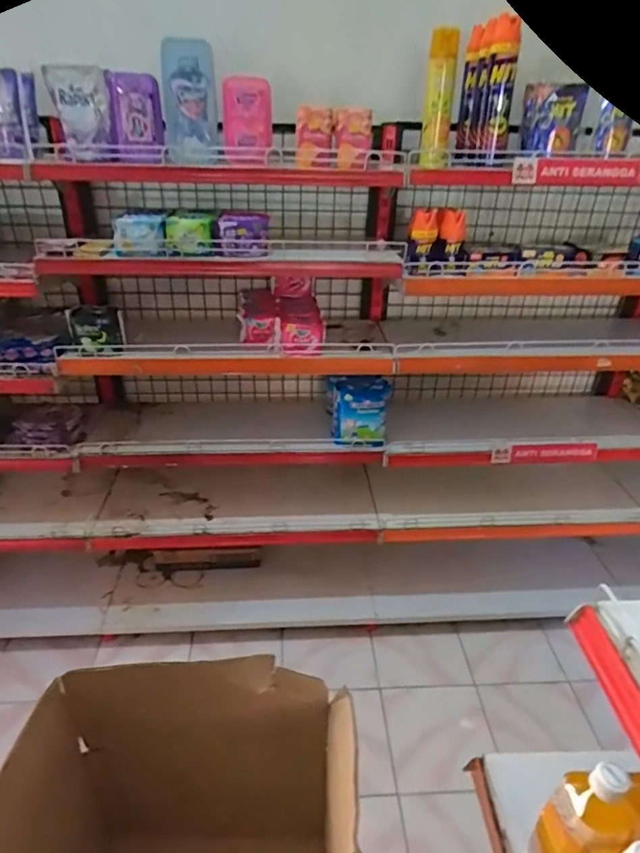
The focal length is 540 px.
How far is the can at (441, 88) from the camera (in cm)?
123.1
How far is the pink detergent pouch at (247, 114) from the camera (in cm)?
121.2
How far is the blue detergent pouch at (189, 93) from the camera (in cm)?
122.5
